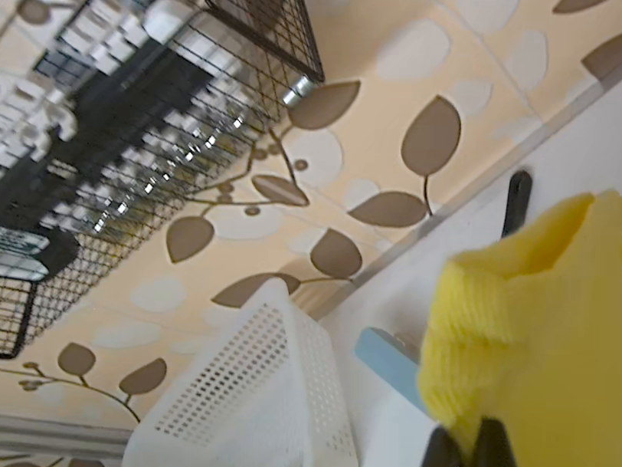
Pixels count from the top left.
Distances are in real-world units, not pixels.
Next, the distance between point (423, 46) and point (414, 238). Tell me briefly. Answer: About 257 millimeters apart.
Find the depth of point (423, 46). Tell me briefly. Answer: Depth: 491 millimeters.
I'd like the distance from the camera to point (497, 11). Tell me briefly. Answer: Looks like 464 millimeters.
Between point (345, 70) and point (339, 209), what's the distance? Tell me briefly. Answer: Roughly 188 millimeters.
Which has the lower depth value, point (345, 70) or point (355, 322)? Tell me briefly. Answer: The nearer one is point (345, 70).
